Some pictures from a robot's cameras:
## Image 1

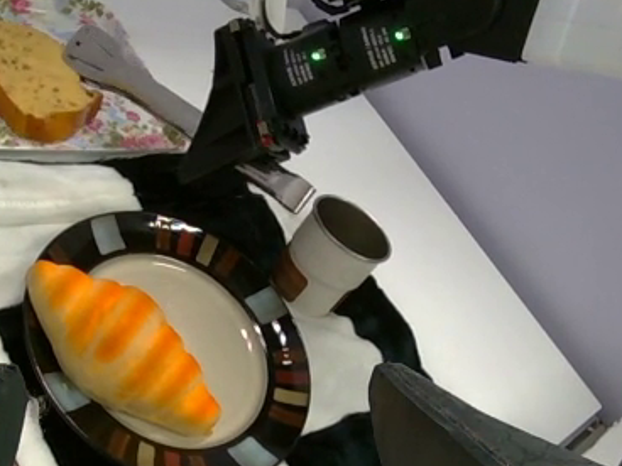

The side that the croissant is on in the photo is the left.
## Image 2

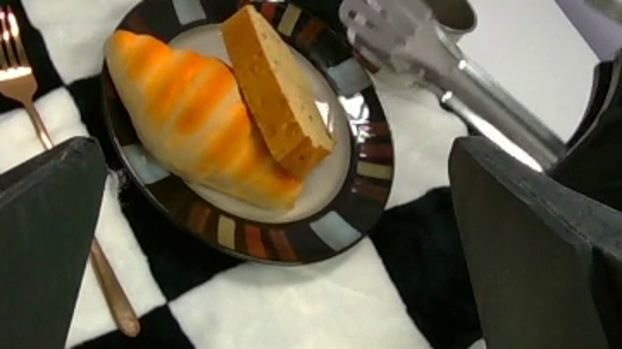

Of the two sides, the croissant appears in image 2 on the left.
